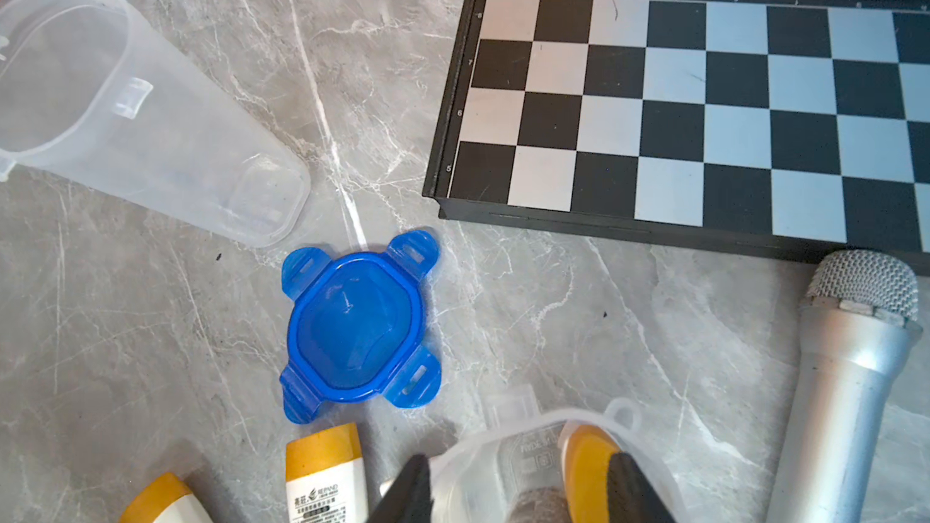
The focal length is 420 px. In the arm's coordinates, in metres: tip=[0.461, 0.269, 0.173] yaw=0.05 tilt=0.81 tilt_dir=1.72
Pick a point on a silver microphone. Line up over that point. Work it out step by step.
Silver microphone: at (843, 389)
Spot straight below the gripper: (549, 426)
Error right in the picture ≈ 0.141 m
Error up in the picture ≈ 0.019 m
Picture right, in the arm's axes = (cos(yaw), sin(yaw)) = (cos(0.05), sin(0.05)) = (0.999, 0.050)
Picture up, in the arm's axes = (-sin(yaw), cos(yaw)) = (-0.050, 0.999)
Move = error right × picture right + error up × picture up = 0.141 × (0.999, 0.050) + 0.019 × (-0.050, 0.999) = (0.140, 0.026) m
Target = tip + move = (0.461, 0.269) + (0.140, 0.026) = (0.601, 0.295) m
Length of the move = √(0.140² + 0.026²) = 0.142 m
Lined up before the move (within 0.02 m)? 0.142 ≥ 0.02, so no
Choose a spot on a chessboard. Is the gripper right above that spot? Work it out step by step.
Chessboard: at (726, 115)
Spot straight below the gripper: (549, 426)
Error right in the picture ≈ 0.107 m
Error up in the picture ≈ 0.158 m
Picture right, in the arm's axes = (cos(yaw), sin(yaw)) = (cos(0.05), sin(0.05)) = (0.999, 0.050)
Picture up, in the arm's axes = (-sin(yaw), cos(yaw)) = (-0.050, 0.999)
Move = error right × picture right + error up × picture up = 0.107 × (0.999, 0.050) + 0.158 × (-0.050, 0.999) = (0.099, 0.163) m
Target = tip + move = (0.461, 0.269) + (0.099, 0.163) = (0.560, 0.432) m
Length of the move = √(0.099² + 0.163²) = 0.191 m
Lined up (within 0.02 m)? 0.191 ≥ 0.02, so no
